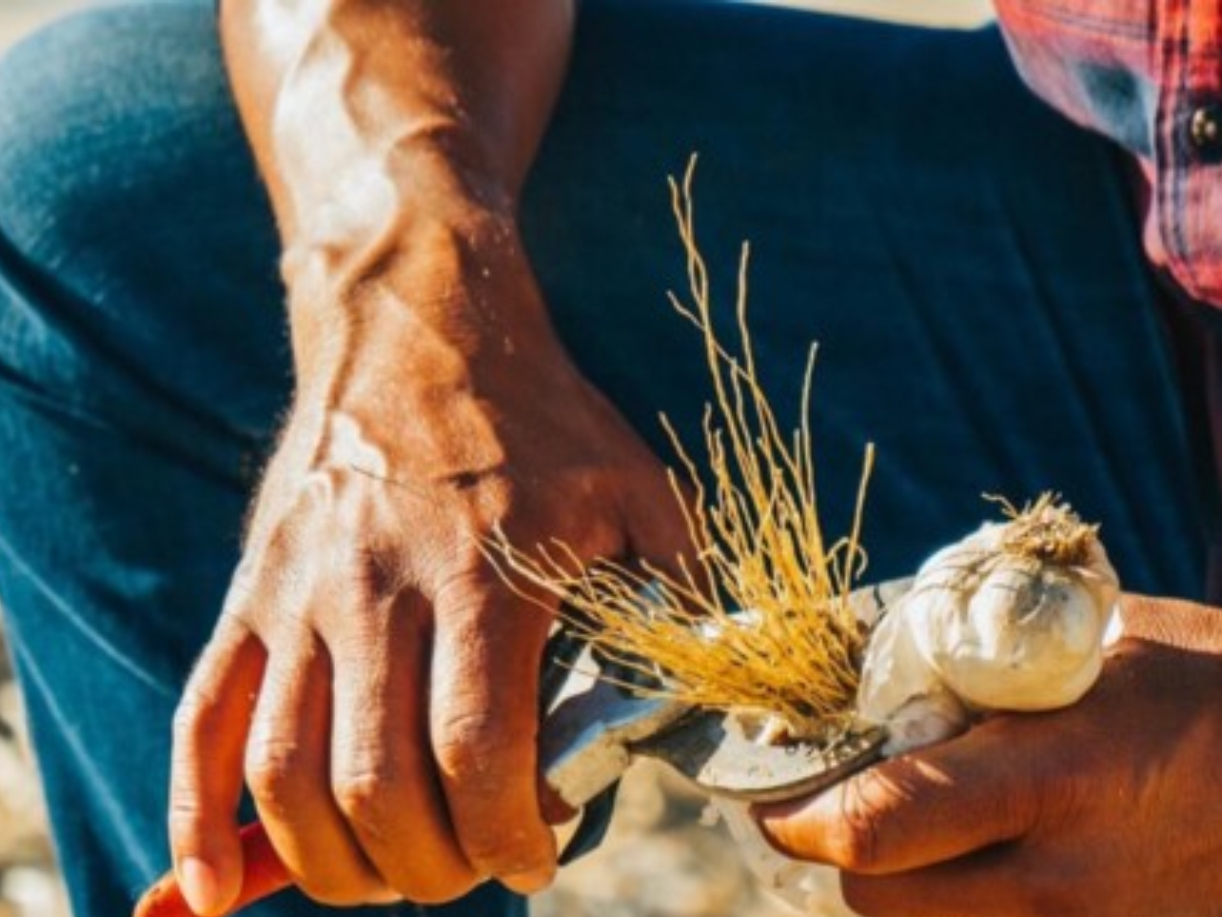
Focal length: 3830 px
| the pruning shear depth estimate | 934 millimetres |
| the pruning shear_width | 52 millimetres |
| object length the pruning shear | 202 millimetres |
